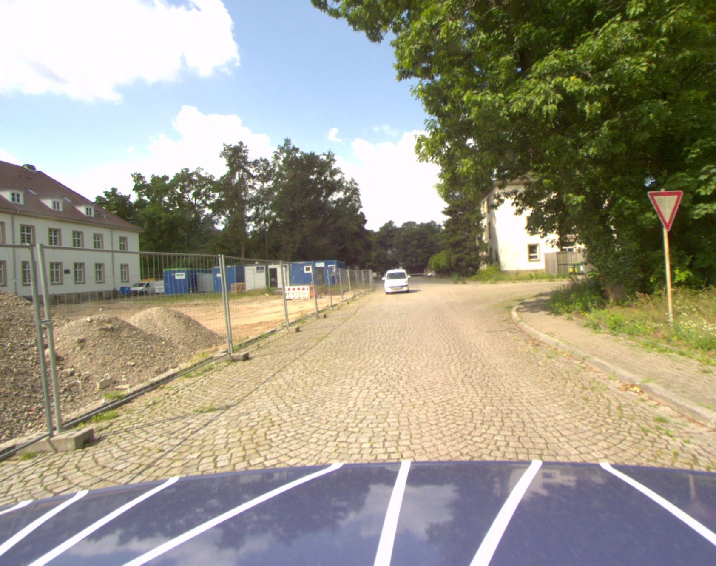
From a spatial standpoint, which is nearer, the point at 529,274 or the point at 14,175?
the point at 529,274

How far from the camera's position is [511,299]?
64.7 feet

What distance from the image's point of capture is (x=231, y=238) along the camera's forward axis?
2474 inches

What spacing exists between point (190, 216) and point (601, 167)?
73.7 metres

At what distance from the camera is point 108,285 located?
54013 millimetres

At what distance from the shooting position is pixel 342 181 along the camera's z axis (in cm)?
6574

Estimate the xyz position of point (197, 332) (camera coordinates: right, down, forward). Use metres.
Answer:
(-4.69, 1.46, 12.47)

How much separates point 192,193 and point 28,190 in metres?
31.5

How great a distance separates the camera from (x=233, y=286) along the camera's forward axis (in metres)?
42.8

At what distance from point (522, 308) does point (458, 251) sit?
33124 mm

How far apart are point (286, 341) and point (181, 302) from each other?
93.7 ft

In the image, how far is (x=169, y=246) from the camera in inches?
3290

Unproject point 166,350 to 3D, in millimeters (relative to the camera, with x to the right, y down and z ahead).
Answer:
(-4260, 1517, 9553)

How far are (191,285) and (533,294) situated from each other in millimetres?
35536

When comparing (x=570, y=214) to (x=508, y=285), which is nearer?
(x=570, y=214)

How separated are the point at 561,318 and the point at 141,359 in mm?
10310

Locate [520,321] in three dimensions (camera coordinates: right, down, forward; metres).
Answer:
(4.89, 1.15, 11.01)

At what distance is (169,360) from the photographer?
884cm

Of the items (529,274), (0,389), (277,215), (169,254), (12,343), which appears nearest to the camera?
(0,389)

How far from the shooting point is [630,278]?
9.26 meters

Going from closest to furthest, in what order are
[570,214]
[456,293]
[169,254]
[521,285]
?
1. [570,214]
2. [456,293]
3. [521,285]
4. [169,254]

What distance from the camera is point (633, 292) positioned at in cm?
931

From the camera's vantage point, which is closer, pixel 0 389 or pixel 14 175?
pixel 0 389
